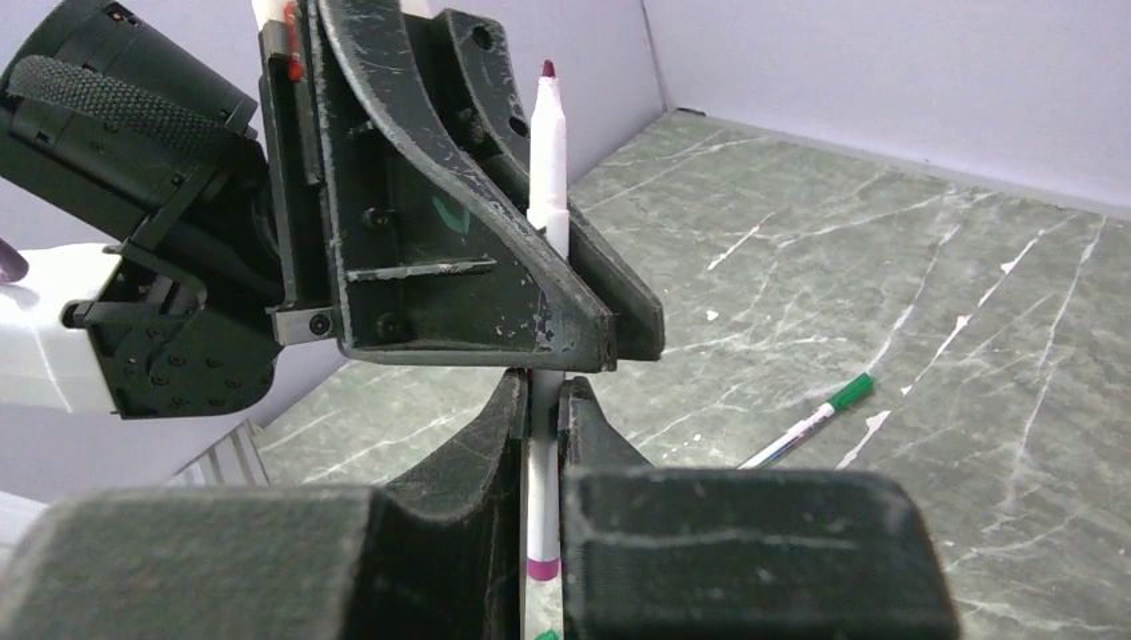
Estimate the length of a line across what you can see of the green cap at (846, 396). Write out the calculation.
Actual size ≈ 3.9 cm
Edges: (833, 407), (871, 378)
Size in the image = √((871 - 833)² + (407 - 378)²) = 48 px
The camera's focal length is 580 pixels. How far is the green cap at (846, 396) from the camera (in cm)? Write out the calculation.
Depth = focal length × actual size / size in the image = 580 × 3.9 / 48 = 47.1 cm
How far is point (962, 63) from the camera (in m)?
0.533
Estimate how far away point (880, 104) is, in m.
0.622
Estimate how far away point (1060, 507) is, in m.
0.362
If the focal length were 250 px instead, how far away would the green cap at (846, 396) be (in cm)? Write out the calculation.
Depth = focal length × actual size / size in the image = 250 × 3.9 / 48 = 20.3 cm
